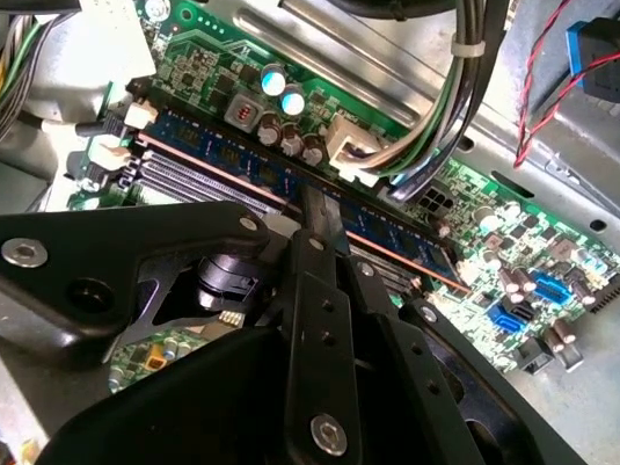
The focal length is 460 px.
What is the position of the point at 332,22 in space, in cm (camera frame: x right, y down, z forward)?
(0.8, -7.4, 16.0)

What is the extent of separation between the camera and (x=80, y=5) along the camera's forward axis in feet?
0.374

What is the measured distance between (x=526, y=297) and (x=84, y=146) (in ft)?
0.685

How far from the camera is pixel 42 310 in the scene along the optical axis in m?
0.062

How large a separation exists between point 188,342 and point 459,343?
15.6cm

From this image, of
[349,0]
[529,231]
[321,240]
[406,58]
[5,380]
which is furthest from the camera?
[529,231]

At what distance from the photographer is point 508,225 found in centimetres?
20.1

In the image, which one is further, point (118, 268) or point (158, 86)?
point (158, 86)

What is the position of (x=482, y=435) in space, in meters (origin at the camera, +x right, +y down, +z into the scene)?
(0.036, 0.043, 0.098)

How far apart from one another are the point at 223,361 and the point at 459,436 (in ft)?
0.129

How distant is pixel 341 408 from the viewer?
0.223 feet

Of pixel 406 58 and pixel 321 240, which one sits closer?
pixel 321 240

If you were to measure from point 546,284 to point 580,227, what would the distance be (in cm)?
3.0

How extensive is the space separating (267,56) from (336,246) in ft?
0.234

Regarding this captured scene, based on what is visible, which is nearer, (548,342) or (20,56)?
(20,56)

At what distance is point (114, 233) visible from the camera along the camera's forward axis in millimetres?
83

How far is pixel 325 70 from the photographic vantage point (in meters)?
0.165

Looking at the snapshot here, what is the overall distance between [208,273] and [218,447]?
5.0 centimetres

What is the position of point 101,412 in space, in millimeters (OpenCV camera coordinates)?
(-27, 23, 57)

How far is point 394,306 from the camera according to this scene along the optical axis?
4.53 inches

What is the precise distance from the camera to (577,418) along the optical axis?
22.4 centimetres

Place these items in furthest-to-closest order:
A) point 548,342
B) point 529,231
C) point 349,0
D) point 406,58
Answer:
point 548,342
point 529,231
point 406,58
point 349,0

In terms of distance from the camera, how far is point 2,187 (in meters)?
0.167
